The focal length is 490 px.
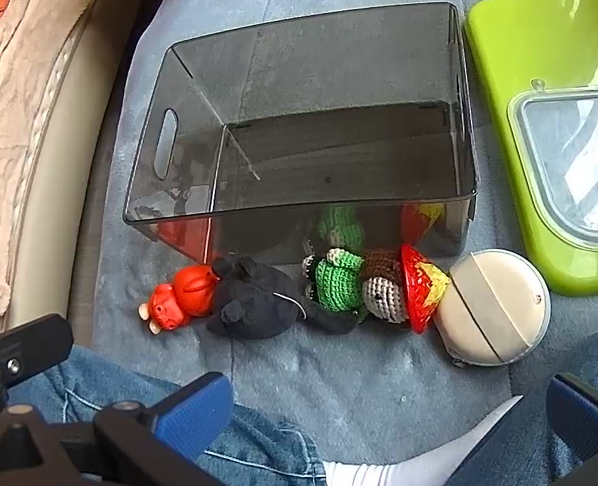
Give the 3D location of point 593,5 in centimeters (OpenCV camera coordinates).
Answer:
(34.4, -30.2, 46.9)

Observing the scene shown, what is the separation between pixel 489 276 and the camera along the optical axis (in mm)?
396

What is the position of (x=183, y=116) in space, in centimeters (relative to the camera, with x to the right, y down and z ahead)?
(-12.9, -13.7, 51.4)

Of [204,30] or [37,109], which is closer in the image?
[204,30]

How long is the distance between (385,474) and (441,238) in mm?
218

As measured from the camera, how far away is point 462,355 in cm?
40.3

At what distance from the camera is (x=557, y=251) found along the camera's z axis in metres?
0.386

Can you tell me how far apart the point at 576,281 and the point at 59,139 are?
973mm

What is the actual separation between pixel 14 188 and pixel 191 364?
55.8 cm

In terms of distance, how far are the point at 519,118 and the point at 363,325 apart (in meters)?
0.258

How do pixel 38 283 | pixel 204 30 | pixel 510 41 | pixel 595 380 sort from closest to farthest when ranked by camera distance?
pixel 595 380 → pixel 510 41 → pixel 204 30 → pixel 38 283

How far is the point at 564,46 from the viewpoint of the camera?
460 mm

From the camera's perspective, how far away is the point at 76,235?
3.222ft

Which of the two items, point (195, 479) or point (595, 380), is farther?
point (595, 380)

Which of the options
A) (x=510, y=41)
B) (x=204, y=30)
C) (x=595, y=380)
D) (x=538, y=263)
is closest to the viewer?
(x=595, y=380)

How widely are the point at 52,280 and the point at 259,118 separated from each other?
58.7cm

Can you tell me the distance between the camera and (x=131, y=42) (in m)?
1.177

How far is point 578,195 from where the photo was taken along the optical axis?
15.68 inches

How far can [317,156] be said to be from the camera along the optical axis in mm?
544

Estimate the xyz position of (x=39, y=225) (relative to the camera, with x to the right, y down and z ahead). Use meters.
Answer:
(-0.516, -0.039, 0.867)

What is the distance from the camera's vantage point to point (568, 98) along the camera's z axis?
43.6 centimetres

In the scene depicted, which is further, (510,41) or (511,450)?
(510,41)

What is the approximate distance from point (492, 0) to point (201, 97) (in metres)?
0.365
